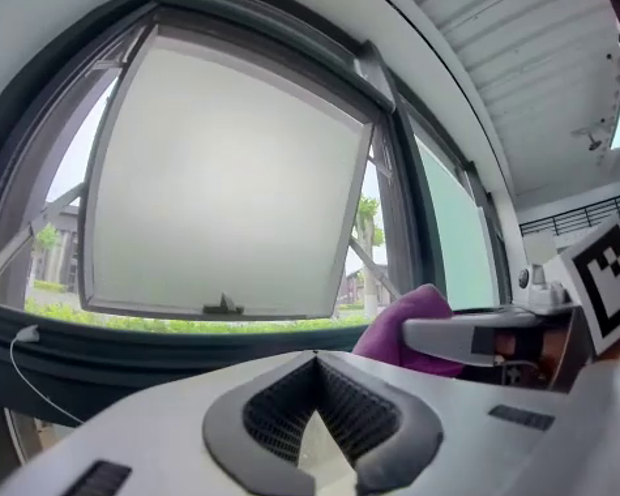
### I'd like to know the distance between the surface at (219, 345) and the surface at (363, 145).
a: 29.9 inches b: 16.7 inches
a

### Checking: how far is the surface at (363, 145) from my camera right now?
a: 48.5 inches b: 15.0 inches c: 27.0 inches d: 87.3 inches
c

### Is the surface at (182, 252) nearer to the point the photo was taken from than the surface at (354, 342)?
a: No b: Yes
a

